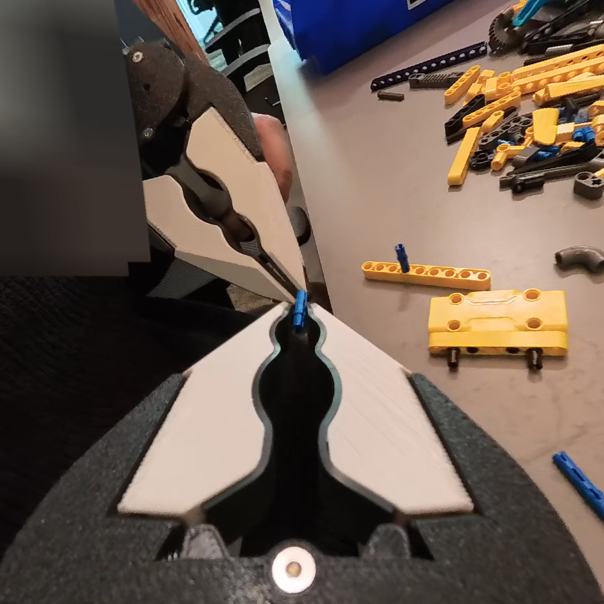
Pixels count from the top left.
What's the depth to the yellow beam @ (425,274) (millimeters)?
Somewhere near 200 mm.
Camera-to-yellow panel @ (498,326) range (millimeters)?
Roughly 162 mm from the viewpoint.
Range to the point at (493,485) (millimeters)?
Its depth is about 64 mm.
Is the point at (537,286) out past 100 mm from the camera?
Yes
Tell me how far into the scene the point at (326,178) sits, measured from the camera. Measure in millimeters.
About 323 mm from the camera.
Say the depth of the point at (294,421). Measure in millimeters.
Roughly 211 mm from the viewpoint.
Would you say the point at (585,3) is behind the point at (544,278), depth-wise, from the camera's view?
Yes
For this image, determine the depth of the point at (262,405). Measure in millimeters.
84 mm from the camera.
